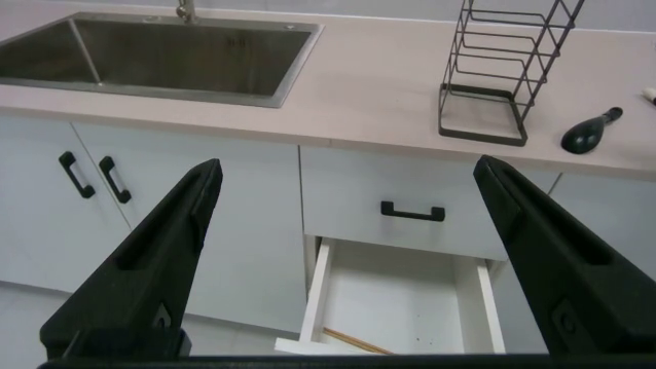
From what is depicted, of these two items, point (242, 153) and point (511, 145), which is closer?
point (511, 145)

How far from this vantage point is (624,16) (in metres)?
0.856

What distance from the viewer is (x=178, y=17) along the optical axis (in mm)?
889

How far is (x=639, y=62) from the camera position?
71.9 centimetres

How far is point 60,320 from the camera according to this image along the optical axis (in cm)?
6.5

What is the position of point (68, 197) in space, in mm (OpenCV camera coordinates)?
(-524, 27, 679)

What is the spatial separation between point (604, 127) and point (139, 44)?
1040 mm

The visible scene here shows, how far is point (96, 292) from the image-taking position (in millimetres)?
71

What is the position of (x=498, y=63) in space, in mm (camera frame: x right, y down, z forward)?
(347, -247, 694)

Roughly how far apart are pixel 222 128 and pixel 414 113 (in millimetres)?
288

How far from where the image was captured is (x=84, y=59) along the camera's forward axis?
944mm

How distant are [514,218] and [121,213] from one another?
0.749 meters

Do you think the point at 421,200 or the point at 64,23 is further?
the point at 64,23

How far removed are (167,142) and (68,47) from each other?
0.635m

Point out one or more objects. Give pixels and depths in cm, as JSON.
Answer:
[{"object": "open drawer", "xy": [405, 303], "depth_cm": 72.2}, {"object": "spoon", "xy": [590, 128], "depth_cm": 45.0}]

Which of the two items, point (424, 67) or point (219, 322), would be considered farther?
point (219, 322)

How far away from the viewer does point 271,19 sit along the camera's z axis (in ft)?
3.017

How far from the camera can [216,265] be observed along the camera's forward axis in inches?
29.49
